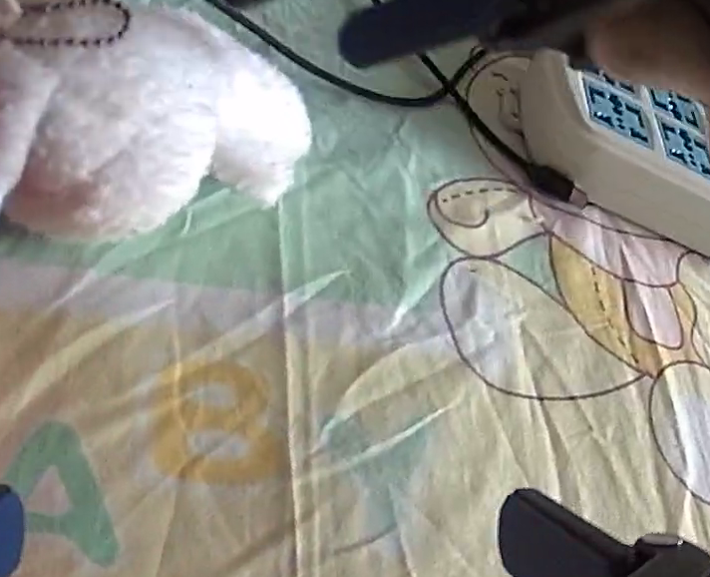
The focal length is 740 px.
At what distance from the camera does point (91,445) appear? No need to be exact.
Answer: 0.18m
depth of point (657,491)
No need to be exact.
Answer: 0.24m
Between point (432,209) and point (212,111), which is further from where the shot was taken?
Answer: Point (432,209)
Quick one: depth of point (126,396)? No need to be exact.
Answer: 0.19m
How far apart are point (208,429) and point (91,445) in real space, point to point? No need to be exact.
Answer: 0.03m
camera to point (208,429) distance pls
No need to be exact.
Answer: 0.20m
